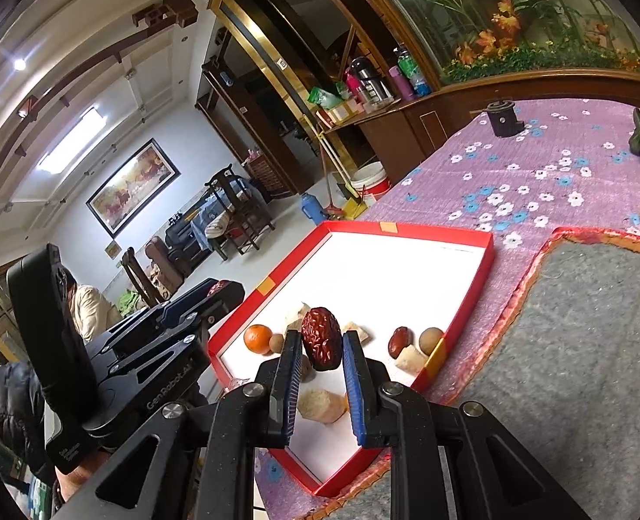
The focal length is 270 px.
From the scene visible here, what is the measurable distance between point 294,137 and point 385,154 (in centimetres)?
356.0

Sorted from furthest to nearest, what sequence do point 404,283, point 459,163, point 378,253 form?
1. point 459,163
2. point 378,253
3. point 404,283

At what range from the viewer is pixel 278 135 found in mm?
3667

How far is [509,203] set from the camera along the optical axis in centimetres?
26.5

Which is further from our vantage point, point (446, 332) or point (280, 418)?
point (446, 332)

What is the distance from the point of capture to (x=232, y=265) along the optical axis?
3.225 meters

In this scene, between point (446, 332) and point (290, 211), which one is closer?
point (446, 332)

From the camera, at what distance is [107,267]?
12.750 feet

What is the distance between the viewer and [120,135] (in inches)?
136.41

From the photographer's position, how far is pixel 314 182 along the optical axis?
3.936 meters

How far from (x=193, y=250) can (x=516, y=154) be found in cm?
448.5

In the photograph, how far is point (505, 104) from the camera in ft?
1.129

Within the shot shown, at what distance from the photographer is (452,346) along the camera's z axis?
0.608ft

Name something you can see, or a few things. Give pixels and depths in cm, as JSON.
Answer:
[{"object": "small orange", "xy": [257, 338], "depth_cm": 27.7}, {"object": "pale chunk", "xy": [411, 360], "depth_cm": 16.8}, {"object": "smaller date", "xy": [400, 341], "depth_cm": 20.0}, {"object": "round brown fruit", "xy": [431, 340], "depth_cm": 17.7}]

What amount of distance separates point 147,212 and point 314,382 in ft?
17.455

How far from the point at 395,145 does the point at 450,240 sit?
1.491 metres

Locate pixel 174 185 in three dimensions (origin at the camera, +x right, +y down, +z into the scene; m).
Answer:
(-2.799, -1.454, 4.515)

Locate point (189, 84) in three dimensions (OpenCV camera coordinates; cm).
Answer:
(-236.0, -321.8, 368.1)
